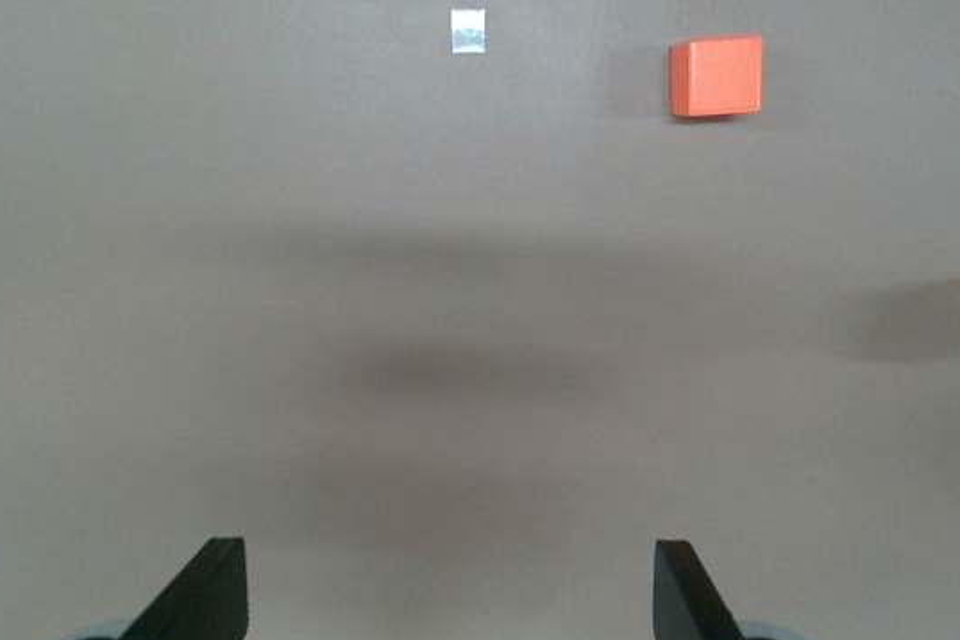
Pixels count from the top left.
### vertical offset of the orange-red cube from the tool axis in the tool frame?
18 cm up

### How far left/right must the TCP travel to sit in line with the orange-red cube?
16 cm right

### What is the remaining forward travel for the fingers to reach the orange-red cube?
32 cm

